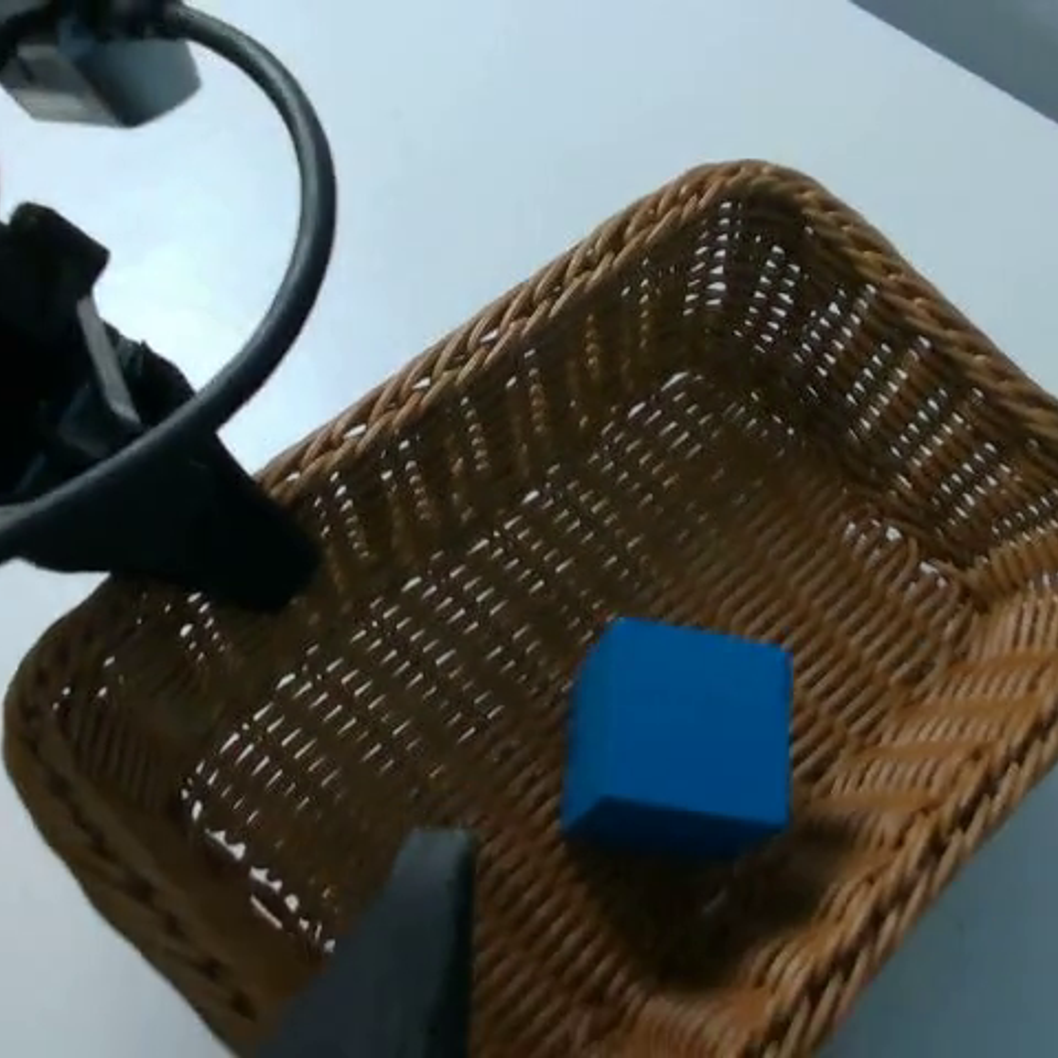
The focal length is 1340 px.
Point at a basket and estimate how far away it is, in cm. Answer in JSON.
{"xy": [990, 530], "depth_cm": 43.8}
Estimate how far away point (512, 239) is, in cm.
57.6
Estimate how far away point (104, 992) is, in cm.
41.3
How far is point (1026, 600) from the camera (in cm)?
42.3
